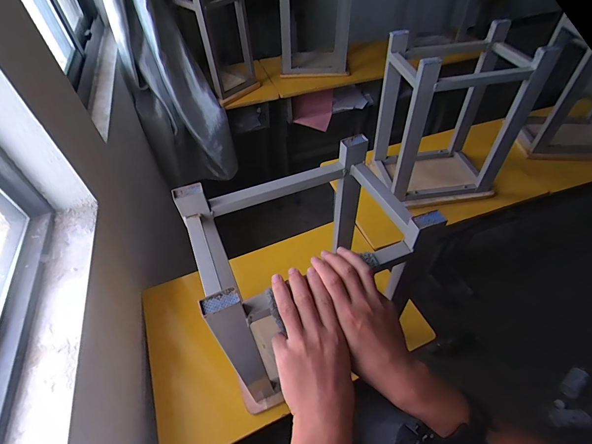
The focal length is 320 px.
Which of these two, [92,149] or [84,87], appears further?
[84,87]

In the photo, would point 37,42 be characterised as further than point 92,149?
No

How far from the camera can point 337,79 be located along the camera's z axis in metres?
1.581

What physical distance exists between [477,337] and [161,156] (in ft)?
5.179

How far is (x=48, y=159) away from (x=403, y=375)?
67.9 centimetres

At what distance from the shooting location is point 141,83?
4.095 ft

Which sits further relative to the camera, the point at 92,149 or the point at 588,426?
the point at 588,426

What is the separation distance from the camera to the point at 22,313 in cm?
50.4

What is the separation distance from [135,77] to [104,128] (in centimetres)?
47.7

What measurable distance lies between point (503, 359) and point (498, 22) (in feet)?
4.157

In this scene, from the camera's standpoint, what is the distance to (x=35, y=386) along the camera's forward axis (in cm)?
44.7

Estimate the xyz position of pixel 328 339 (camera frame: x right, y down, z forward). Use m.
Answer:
(0.034, 0.124, 0.332)

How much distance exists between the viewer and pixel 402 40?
77.6 centimetres

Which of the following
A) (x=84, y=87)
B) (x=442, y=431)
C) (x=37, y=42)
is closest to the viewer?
(x=442, y=431)

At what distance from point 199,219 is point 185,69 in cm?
108.6

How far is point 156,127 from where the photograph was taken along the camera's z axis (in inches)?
51.80

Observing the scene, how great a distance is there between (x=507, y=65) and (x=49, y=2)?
4.327ft

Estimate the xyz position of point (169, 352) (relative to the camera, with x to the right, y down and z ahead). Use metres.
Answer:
(-0.271, 0.279, 0.678)

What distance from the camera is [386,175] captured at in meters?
1.003

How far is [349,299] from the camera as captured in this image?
35.7cm

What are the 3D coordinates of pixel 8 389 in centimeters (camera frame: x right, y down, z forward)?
(-39.3, 22.8, 43.3)

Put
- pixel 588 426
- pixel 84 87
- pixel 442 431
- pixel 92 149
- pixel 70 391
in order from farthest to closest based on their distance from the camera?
pixel 588 426, pixel 84 87, pixel 92 149, pixel 70 391, pixel 442 431

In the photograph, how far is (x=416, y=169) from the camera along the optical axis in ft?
3.308
